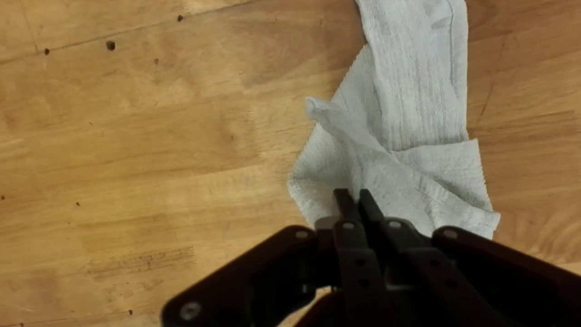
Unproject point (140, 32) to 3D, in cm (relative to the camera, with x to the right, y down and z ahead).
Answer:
(-14.7, -12.8, 32.9)

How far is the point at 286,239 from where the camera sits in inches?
4.60

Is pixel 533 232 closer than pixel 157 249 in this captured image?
Yes

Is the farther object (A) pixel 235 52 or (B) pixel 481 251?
(A) pixel 235 52

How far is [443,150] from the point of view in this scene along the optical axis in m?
0.310

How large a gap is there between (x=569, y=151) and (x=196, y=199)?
36.9 cm

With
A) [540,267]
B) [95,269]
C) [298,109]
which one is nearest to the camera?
[540,267]

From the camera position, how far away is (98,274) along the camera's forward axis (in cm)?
39.8

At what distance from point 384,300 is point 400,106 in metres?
0.258

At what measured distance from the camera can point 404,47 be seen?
0.300 m

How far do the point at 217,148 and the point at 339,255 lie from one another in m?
0.266

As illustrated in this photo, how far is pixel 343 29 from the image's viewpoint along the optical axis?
0.308 m

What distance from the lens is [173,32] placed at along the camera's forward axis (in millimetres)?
325

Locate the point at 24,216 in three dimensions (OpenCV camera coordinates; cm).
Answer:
(-30.9, 6.2, 39.2)

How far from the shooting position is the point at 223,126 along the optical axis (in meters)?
0.341

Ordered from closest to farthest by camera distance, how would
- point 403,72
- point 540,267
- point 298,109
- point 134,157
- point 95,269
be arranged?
1. point 540,267
2. point 403,72
3. point 298,109
4. point 134,157
5. point 95,269

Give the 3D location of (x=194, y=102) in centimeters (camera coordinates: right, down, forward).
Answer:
(-9.7, -6.2, 33.8)

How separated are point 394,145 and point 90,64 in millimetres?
313

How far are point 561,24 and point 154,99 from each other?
38.0cm

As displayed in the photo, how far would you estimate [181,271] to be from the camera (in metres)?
0.384

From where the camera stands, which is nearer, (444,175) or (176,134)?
(444,175)

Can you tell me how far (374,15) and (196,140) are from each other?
8.19 inches

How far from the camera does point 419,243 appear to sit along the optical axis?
115 millimetres
